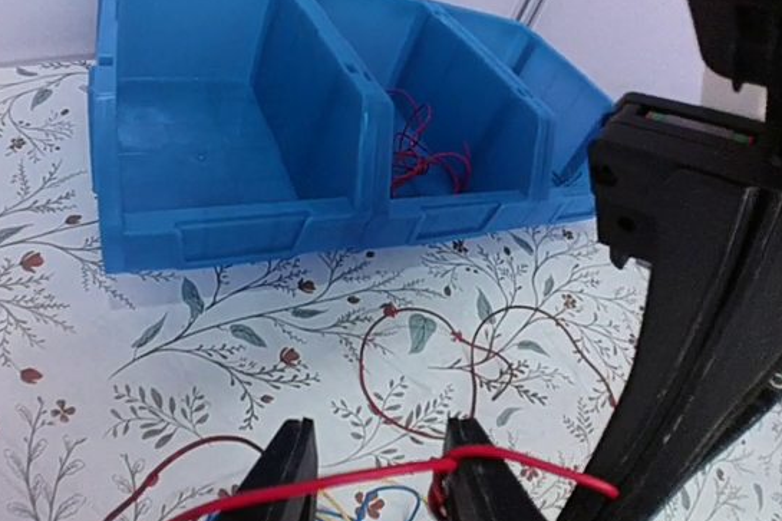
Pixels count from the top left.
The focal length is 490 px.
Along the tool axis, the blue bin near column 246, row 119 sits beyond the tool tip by 32.0 cm.
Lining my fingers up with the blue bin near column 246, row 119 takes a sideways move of 11.1 cm left.
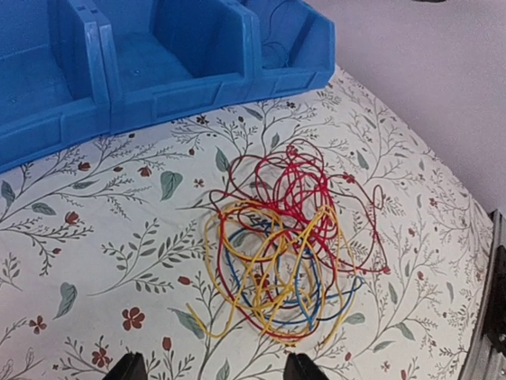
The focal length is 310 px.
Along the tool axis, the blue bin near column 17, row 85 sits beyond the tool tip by 25.4 cm.
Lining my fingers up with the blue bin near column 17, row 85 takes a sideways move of 22.7 cm left.
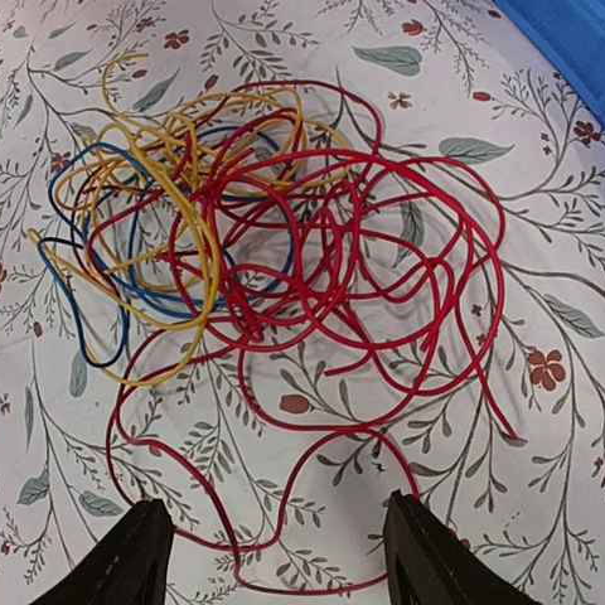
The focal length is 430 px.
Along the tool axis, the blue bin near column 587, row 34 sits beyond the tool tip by 7.4 cm.
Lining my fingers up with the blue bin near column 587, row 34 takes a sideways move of 11.5 cm right.
